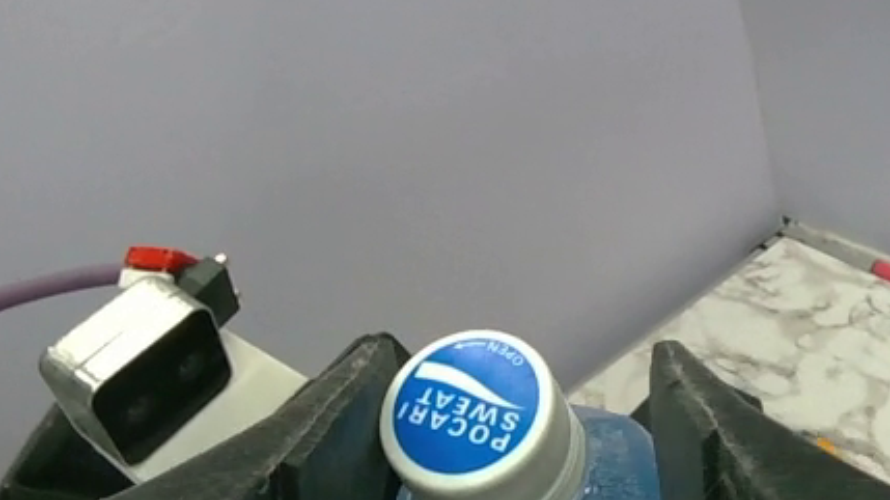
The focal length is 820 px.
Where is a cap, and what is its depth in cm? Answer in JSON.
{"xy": [480, 428], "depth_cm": 12.2}
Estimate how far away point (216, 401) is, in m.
0.255
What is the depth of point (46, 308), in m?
0.609
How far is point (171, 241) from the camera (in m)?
0.644
